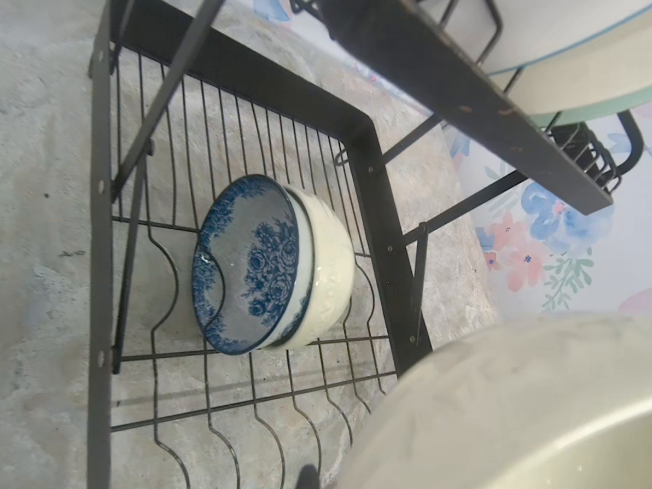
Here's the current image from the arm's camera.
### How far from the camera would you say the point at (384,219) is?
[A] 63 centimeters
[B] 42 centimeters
B

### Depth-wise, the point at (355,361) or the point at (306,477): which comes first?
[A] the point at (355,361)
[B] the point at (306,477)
B

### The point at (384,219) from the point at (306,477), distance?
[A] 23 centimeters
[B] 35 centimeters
B

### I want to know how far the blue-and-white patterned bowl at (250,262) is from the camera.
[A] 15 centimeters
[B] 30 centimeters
B

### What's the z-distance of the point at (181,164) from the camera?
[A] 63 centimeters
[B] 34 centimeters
B

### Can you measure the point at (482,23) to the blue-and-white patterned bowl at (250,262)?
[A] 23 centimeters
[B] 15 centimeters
A

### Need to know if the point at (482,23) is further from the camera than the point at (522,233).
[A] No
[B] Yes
A

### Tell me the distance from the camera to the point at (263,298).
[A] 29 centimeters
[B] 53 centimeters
A

